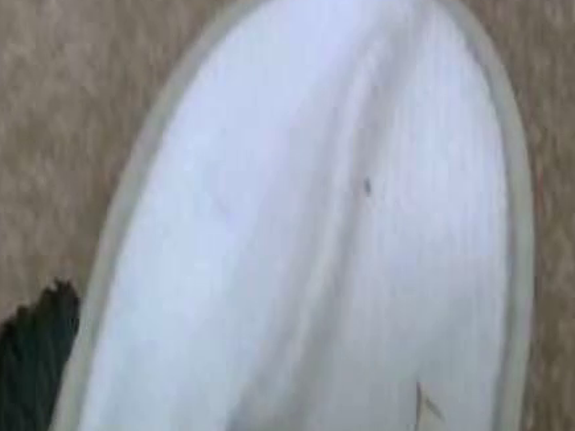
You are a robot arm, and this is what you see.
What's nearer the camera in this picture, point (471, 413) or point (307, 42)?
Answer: Point (471, 413).
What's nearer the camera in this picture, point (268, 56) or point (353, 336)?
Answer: Point (353, 336).
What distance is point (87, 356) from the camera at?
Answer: 6.5 inches.
